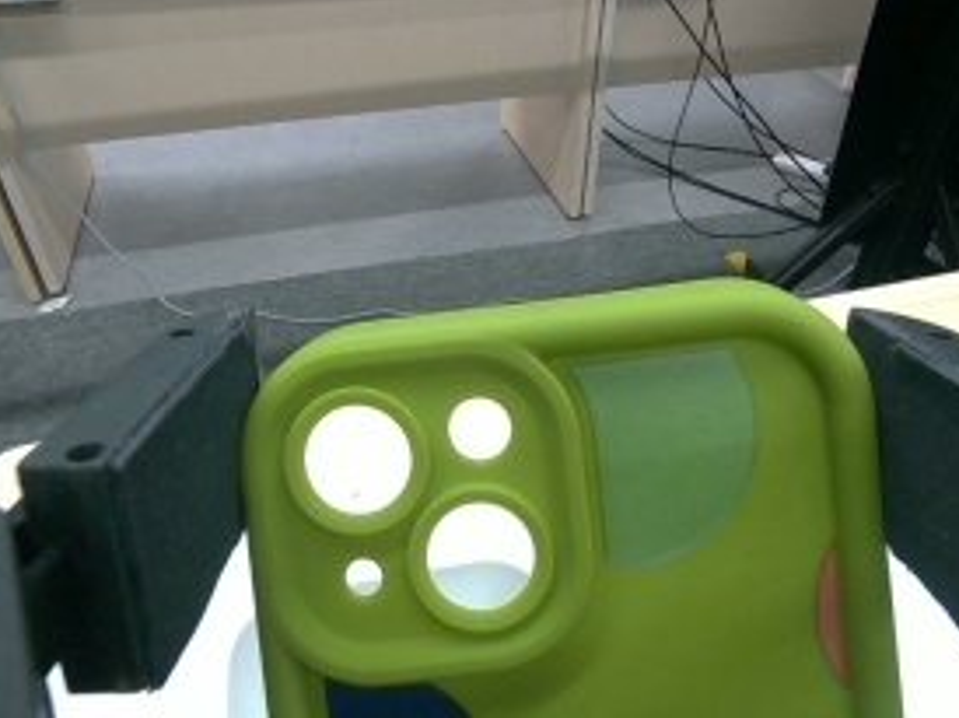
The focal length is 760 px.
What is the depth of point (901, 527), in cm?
8.7
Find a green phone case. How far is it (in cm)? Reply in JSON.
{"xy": [638, 429], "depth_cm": 9.0}
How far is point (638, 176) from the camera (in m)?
2.001
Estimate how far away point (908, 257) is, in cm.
144.6
